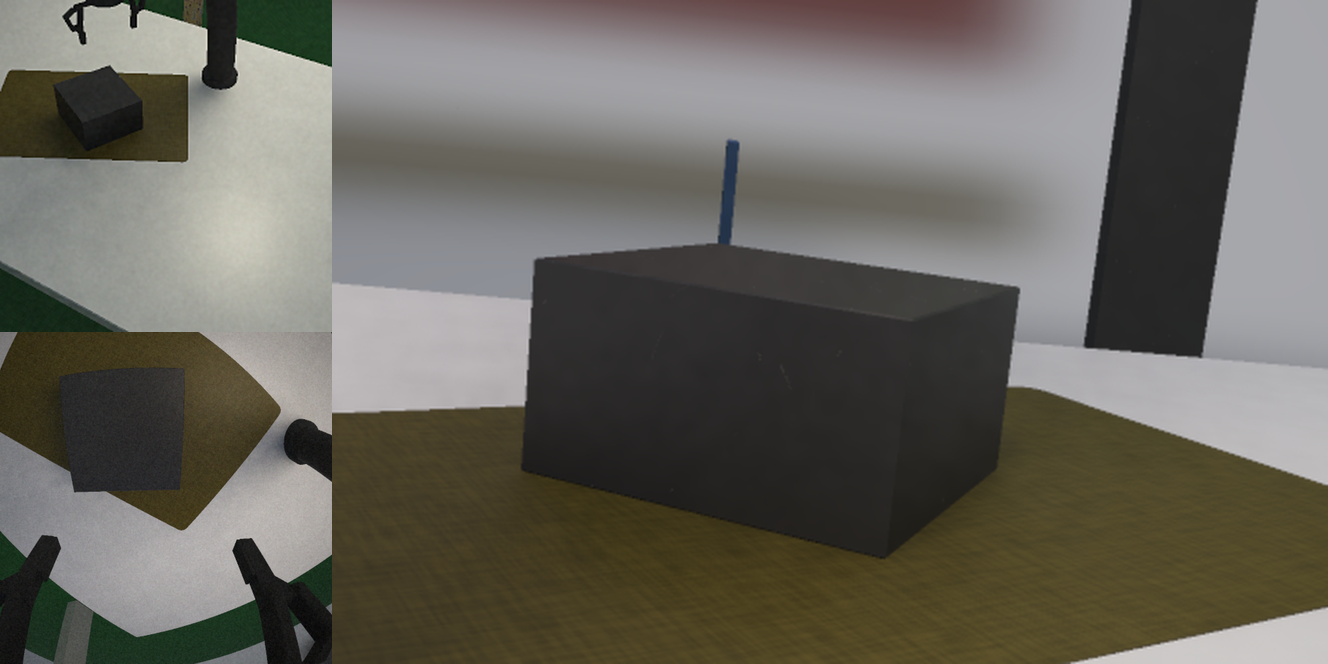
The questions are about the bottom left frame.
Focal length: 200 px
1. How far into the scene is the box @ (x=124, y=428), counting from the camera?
21.6 cm
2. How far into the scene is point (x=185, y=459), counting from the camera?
33.1 cm
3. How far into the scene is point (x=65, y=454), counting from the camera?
30.2 cm
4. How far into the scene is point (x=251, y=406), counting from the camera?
29.3 cm
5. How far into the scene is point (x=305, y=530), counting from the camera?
45.9 cm
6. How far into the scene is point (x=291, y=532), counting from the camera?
45.3 cm
